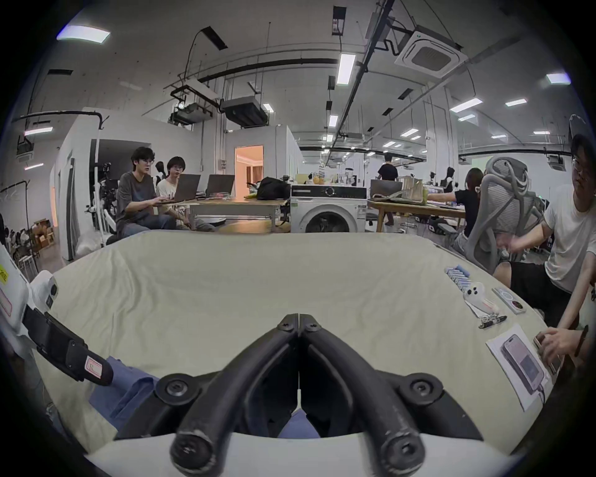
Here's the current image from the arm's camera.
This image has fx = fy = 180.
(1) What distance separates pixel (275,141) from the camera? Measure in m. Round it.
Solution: Pixel (275,141) sits 5.56 m from the camera.
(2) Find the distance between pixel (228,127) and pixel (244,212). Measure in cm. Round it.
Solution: In the real scene, pixel (228,127) and pixel (244,212) are separated by 625 cm, point to point.
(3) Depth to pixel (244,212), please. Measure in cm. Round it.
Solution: The distance between the lens and pixel (244,212) is 125 cm.
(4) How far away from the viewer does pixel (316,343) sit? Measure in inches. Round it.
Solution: Relative to the camera, pixel (316,343) sits at a depth of 3 in.
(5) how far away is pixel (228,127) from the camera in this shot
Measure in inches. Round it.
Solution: From where the picture was taken, pixel (228,127) is about 216 in away.
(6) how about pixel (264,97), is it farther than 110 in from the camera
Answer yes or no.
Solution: Yes
